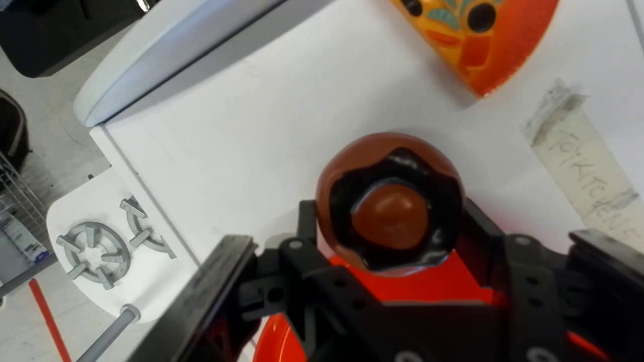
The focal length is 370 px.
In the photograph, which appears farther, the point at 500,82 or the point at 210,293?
the point at 500,82

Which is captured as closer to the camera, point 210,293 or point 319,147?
point 210,293

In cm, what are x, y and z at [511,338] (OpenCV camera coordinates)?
(3.8, 3.2, 7.4)

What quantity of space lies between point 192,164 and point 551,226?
18.8cm

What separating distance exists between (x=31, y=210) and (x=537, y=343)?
144.3cm

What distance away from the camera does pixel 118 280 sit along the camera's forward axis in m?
0.726

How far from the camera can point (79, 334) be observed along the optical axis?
144.1 cm

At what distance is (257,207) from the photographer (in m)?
0.205

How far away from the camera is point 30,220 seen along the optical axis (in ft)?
3.803

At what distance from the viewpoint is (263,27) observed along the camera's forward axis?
0.561ft

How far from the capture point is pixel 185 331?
3.31 inches

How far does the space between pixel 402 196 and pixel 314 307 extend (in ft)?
0.210

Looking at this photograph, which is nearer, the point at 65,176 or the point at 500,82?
the point at 500,82

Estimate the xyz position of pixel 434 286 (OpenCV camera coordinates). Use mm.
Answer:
(58, 54, 189)

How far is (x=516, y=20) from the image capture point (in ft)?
0.460

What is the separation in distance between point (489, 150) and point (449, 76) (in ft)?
0.132

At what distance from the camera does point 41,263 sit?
110.9 cm

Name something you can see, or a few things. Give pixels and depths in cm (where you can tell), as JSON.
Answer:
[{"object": "brown donut", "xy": [390, 213], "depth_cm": 14.6}, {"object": "plate", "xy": [417, 281]}]
